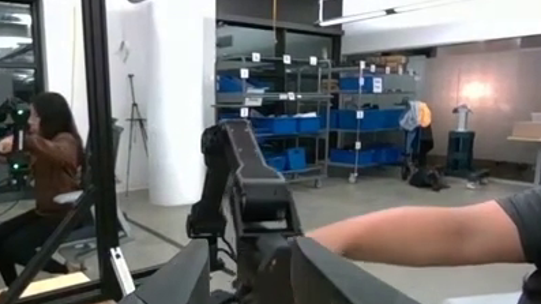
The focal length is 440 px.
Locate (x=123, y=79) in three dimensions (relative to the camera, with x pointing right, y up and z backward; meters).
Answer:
(-1.702, 0.832, -4.973)

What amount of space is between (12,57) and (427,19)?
496.8 centimetres

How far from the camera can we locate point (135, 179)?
202.16 inches

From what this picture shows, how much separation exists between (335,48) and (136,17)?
9.364 feet

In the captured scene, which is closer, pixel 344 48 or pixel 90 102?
pixel 90 102

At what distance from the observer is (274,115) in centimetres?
570.6

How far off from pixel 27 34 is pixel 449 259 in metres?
4.96

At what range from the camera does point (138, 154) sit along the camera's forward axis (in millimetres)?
5121

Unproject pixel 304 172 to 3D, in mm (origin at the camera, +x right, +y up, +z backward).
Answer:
(439, -287, -6106)

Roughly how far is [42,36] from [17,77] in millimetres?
513

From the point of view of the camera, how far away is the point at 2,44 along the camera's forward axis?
4.35 meters

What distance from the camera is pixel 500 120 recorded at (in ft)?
18.65

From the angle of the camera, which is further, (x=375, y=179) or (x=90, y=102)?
(x=375, y=179)

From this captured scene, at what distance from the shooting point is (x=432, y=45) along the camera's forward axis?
19.650 ft

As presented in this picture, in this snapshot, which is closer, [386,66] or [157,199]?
[157,199]

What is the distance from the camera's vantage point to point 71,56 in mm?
4535

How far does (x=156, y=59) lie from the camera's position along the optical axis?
189.57 inches

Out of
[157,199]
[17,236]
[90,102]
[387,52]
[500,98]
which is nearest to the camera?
[90,102]

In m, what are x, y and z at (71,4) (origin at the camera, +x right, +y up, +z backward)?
(-2.107, 1.560, -4.528)

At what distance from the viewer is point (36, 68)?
4.50m

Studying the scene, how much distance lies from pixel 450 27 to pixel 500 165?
1.80 metres

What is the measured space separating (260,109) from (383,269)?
2.85 m

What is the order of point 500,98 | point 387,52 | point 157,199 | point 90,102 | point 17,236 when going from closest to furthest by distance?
point 90,102 < point 17,236 < point 157,199 < point 500,98 < point 387,52
